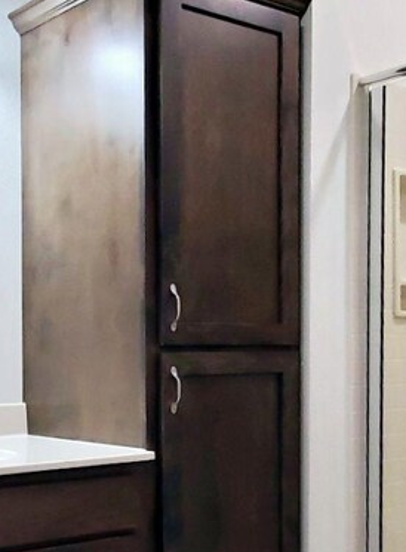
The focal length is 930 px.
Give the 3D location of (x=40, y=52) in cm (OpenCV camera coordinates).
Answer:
(-47, -63, 275)

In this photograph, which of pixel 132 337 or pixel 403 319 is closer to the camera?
pixel 132 337

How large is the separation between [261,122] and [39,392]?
984mm

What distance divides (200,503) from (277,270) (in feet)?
2.29

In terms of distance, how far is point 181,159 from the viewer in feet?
8.18

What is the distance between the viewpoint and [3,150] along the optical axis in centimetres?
274

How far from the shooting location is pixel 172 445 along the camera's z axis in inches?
95.0

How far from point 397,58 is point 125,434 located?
1517 mm

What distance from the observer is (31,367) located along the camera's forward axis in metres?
2.70

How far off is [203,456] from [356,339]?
69cm

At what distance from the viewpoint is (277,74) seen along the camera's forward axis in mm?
2761

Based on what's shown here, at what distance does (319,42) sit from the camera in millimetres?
2852

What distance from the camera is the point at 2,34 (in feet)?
9.11

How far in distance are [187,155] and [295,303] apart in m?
0.55

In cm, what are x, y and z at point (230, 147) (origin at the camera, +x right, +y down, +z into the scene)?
(7, -34, 262)

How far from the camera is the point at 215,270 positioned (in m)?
2.56

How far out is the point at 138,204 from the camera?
2.42 metres

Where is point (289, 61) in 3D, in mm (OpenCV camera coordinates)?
(237, -595, 2786)

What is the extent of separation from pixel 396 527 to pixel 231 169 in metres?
1.25

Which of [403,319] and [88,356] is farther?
[403,319]

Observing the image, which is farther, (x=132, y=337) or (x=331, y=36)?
(x=331, y=36)
